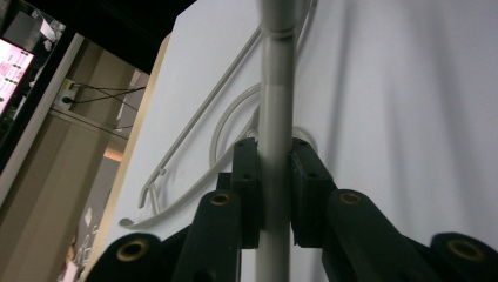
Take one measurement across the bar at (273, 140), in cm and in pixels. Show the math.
Real span ~ 1.2 cm
Opposite edges: (259, 140), (290, 141)
Span in pixels = sqrt((290 - 259)**2 + (141 - 140)**2) = 31 px
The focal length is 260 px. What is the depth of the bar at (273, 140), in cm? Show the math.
Depth = focal length * real span / span in pixels = 260 * 1.2 / 31 = 10.1 cm
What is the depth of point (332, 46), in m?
0.247
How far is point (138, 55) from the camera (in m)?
1.371
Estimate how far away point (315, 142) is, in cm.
22.2
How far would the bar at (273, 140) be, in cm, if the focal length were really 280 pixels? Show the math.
Depth = focal length * real span / span in pixels = 280 * 1.2 / 31 = 10.8 cm
